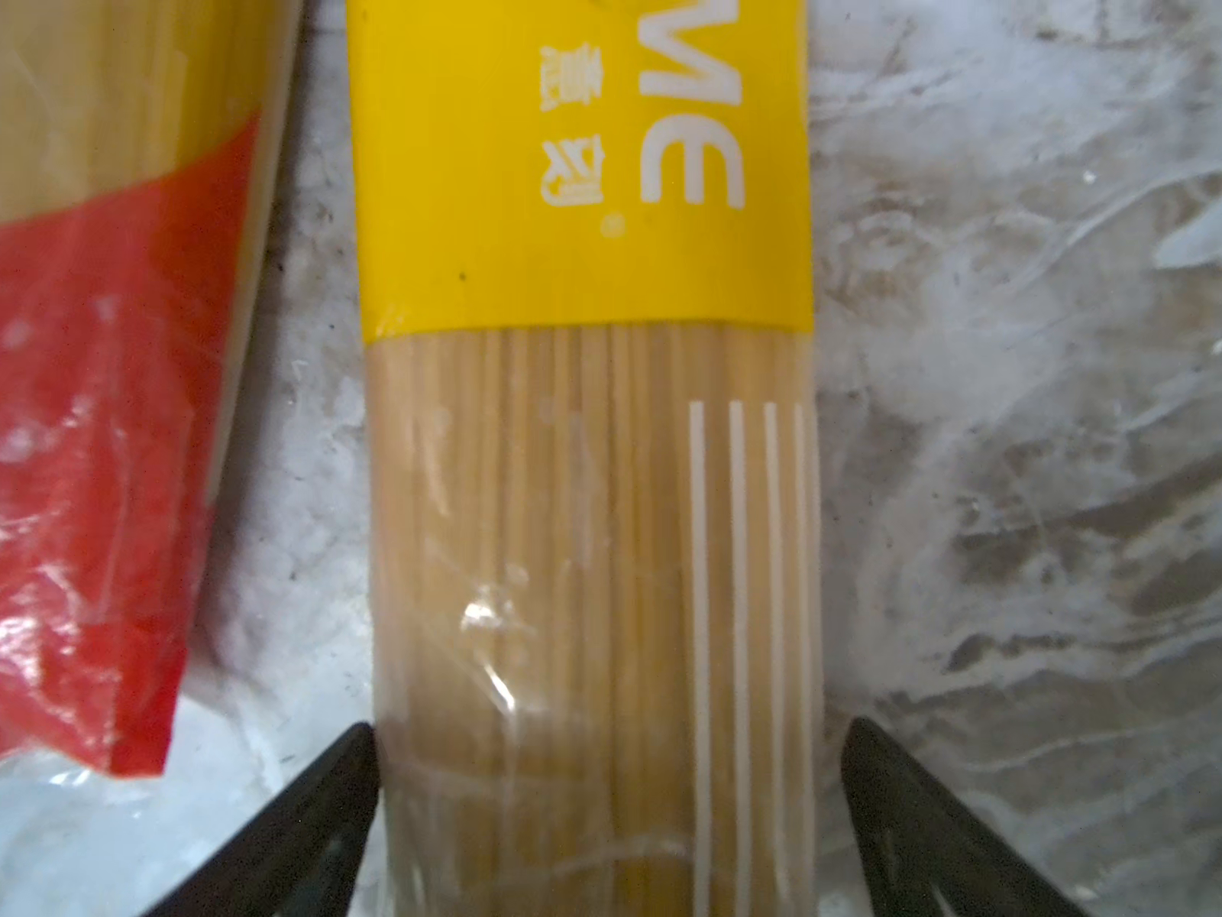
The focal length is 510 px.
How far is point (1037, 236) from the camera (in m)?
0.102
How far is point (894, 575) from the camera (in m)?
0.103
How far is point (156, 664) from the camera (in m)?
0.090
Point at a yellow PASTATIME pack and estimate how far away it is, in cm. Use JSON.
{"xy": [581, 141], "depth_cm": 7.4}
